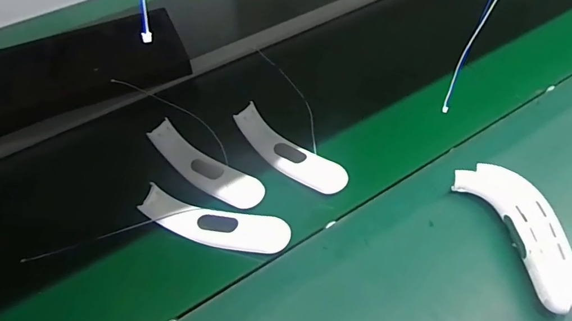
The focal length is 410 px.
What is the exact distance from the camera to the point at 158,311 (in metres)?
0.59

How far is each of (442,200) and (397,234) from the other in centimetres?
8.9

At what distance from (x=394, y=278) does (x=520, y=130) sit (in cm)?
33.5

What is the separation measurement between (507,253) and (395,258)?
0.14 meters

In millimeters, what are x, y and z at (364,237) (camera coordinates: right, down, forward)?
(107, 103, 555)

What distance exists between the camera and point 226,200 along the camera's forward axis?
23.02 inches

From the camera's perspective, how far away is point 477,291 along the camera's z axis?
19.73 inches

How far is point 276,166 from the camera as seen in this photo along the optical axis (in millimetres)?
625

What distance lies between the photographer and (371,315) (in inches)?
19.65

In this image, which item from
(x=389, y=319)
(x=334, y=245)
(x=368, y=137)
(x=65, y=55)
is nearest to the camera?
(x=389, y=319)

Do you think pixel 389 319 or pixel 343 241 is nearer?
pixel 389 319

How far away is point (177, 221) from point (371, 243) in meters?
0.26

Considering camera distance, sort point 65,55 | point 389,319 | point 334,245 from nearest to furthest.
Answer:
1. point 389,319
2. point 334,245
3. point 65,55

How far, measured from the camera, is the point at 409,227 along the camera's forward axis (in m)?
0.56

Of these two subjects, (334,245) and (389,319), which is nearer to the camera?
(389,319)

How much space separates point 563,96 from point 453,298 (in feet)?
1.45

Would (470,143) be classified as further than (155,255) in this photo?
Yes

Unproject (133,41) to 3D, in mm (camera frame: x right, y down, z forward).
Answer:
(-297, -231, 800)

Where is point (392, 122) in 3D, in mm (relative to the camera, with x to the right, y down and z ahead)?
(171, -62, 662)

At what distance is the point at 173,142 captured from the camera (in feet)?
2.05

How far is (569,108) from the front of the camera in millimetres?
679

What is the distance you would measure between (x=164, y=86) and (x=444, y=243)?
21.23 inches

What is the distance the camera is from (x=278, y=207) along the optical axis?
0.58m
